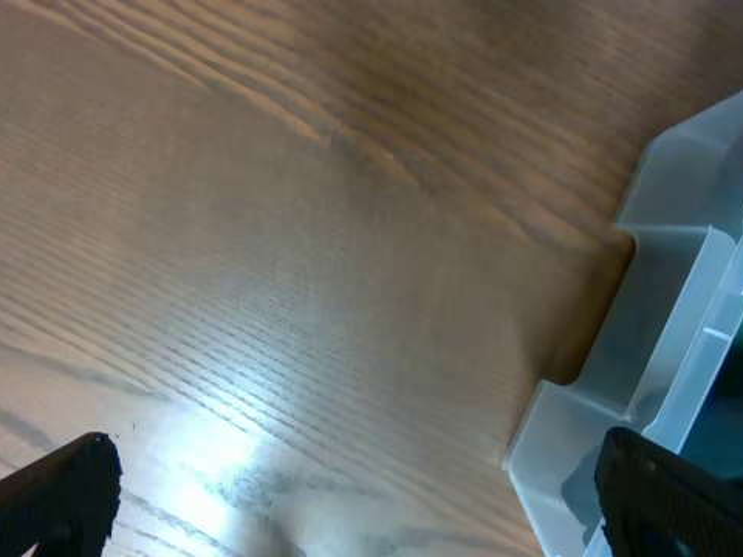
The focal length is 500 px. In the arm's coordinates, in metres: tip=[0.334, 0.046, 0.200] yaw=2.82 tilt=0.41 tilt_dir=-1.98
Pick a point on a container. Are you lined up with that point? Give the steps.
Container: pixel (726, 167)
Where the gripper would land: (331, 318)
Gap right in the image ~ 0.186 m
Gap up in the image ~ 0.081 m
Image right, in the arm's axes = (cos(yaw), sin(yaw)) = (cos(2.82), sin(2.82)) = (-0.949, 0.316)
Image up, in the arm's axes = (-sin(yaw), cos(yaw)) = (-0.316, -0.949)
Move = gap right * image right + gap up * image up = 0.186 * (-0.949, 0.316) + 0.081 * (-0.316, -0.949) = (-0.202, -0.018) m
Goal = tip + move = (0.334, 0.046) + (-0.202, -0.018) = (0.132, 0.028) m
Distance to move = sqrt((-0.202)**2 + (-0.018)**2) = 0.203 m
Lined up (within 0.02 m)? 0.203 >= 0.02, so no
